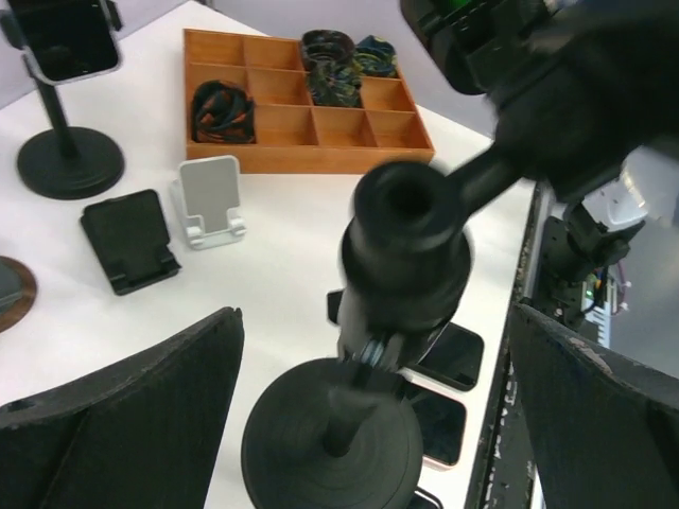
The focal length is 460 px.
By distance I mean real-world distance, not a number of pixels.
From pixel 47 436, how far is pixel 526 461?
0.516 m

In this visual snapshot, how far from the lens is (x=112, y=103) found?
66.4 cm

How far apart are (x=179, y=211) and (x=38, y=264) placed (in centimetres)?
15.4

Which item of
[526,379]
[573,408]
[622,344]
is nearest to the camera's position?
[573,408]

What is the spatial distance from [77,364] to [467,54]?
43.7 cm

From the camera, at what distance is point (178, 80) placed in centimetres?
72.0

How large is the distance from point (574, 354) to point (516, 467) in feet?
1.470

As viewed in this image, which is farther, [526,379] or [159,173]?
[159,173]

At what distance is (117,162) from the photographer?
0.590 meters

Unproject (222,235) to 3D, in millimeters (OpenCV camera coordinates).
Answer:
(-138, -22, 559)

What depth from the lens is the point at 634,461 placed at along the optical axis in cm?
7.1

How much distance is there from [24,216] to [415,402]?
18.68 inches

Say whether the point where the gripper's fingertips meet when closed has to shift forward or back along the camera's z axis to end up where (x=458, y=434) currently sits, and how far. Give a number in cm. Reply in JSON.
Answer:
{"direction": "forward", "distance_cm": 32.0}

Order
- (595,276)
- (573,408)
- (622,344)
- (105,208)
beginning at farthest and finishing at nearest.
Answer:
1. (595,276)
2. (622,344)
3. (105,208)
4. (573,408)

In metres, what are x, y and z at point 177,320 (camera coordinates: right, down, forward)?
(-0.168, 0.070, 0.497)

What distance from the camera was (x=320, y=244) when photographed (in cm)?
58.9

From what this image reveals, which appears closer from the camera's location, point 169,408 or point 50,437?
point 50,437

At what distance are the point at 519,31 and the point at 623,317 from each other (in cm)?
54.5

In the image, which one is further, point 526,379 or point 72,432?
point 526,379

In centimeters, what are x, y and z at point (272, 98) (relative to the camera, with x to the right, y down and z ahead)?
(-10.4, -24.6, 73.3)

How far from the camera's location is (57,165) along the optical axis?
56.6 centimetres

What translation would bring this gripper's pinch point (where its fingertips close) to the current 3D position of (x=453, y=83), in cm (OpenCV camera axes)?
(5.2, -11.4, 10.1)

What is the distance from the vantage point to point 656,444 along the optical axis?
0.065 meters

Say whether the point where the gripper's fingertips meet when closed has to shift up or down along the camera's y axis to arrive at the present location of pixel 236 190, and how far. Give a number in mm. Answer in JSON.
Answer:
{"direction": "up", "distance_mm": 92}

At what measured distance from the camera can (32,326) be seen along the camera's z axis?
0.467 metres

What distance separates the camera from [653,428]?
6.6 cm

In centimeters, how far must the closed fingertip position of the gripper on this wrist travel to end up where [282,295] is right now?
39.7
